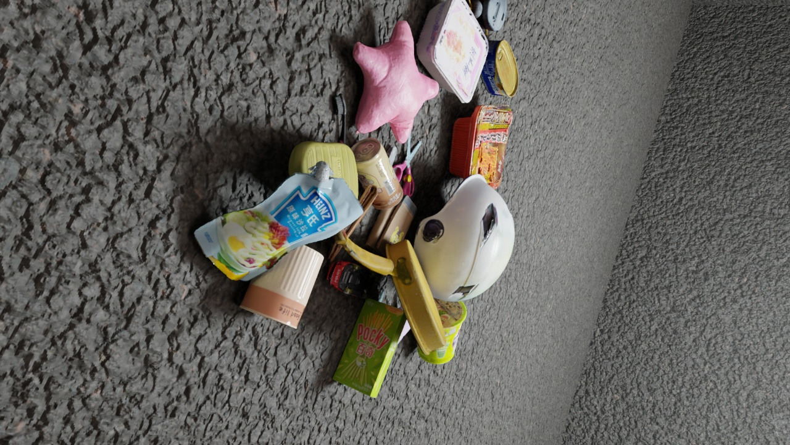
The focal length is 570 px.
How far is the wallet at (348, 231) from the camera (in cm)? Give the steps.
Edge pixels: (374, 187), (329, 261)
Physical size parallel to the image plane ≈ 13.6 cm
Size in the image = √((374 − 329)² + (261 − 187)²) = 87 px
Depth = focal length × physical size ÷ size in the image = 570 × 13.6 ÷ 87 = 89.1 cm
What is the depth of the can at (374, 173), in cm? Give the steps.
Edge pixels: (361, 139), (390, 208)
Physical size parallel to the image plane ≈ 12.1 cm
Size in the image = √((390 − 361)² + (208 − 139)²) = 75 px
Depth = focal length × physical size ÷ size in the image = 570 × 12.1 ÷ 75 = 92.0 cm
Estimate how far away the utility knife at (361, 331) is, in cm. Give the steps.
Edge pixels: (375, 301), (347, 385)
Physical size parallel to the image plane ≈ 16.2 cm
Size in the image = √((375 − 347)² + (385 − 301)²) = 89 px
Depth = focal length × physical size ÷ size in the image = 570 × 16.2 ÷ 89 = 103.8 cm
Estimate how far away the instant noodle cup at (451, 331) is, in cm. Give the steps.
Edge pixels: (451, 302), (432, 363)
Physical size parallel to the image plane ≈ 13.5 cm
Size in the image = √((451 − 432)² + (363 − 302)²) = 64 px
Depth = focal length × physical size ÷ size in the image = 570 × 13.5 ÷ 64 = 120.2 cm
